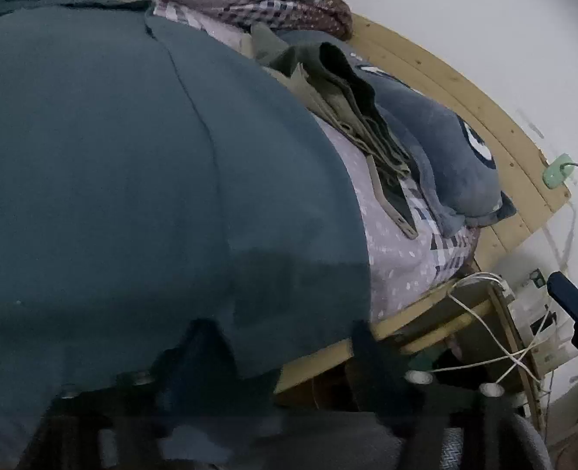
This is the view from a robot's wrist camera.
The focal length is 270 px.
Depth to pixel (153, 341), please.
Maybe 8.5 cm.

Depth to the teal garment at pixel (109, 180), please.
Maybe 8.4 cm.

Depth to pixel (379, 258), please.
Maybe 20.6 cm.

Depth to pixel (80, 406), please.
Maybe 4.7 cm.

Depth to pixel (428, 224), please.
Maybe 35.9 cm.

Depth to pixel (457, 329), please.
Maybe 43.0 cm.

